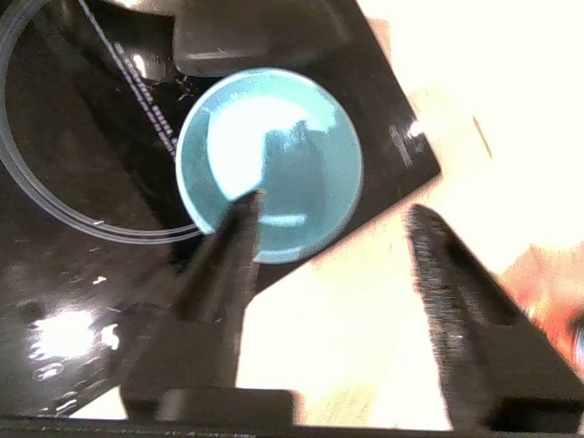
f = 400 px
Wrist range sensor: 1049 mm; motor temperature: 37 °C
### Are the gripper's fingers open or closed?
The gripper's fingers are open.

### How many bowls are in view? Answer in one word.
One

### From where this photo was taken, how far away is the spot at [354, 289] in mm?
333 millimeters.

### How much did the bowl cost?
Can't tell from the photo.

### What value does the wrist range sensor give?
1049 mm

